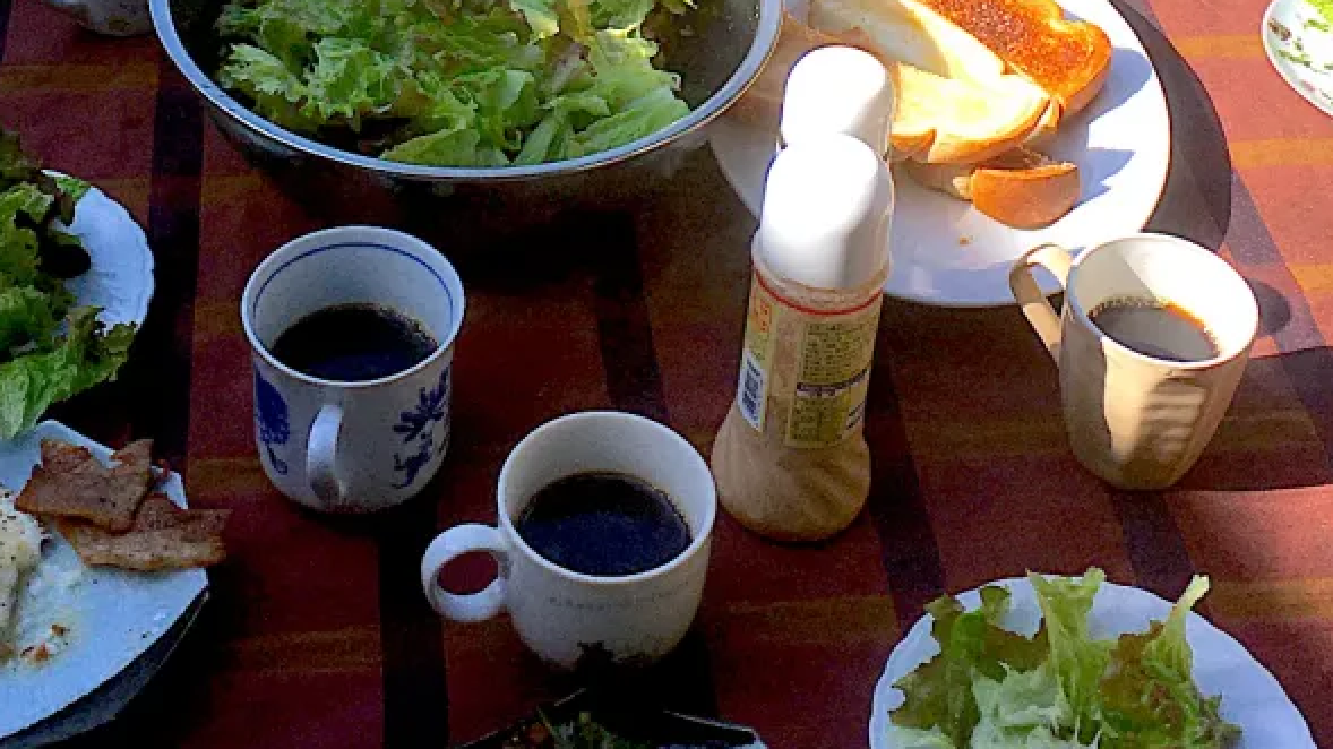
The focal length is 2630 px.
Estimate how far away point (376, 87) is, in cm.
119.3
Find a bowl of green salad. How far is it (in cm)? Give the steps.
Pixel: (465, 16)
Endpoints: (155, 3), (772, 26)
Apparent span = sqrt((772 - 155)**2 + (26 - 3)**2) = 617 px
Real span ~ 29.5 cm
Distance = focal length * real span / apparent span = 2630 * 29.5 / 617 = 125.7 cm
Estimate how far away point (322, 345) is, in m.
1.119
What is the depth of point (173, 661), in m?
1.062
